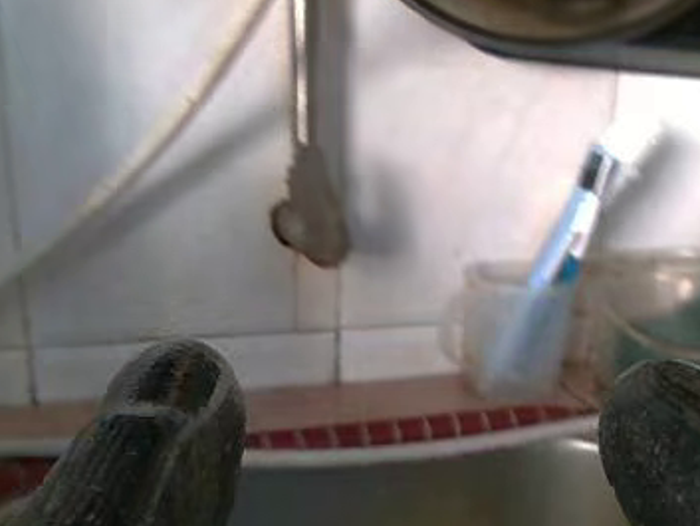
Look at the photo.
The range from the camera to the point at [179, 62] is 18 inches.
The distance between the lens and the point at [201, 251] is 19 inches.
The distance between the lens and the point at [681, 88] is 21 inches.
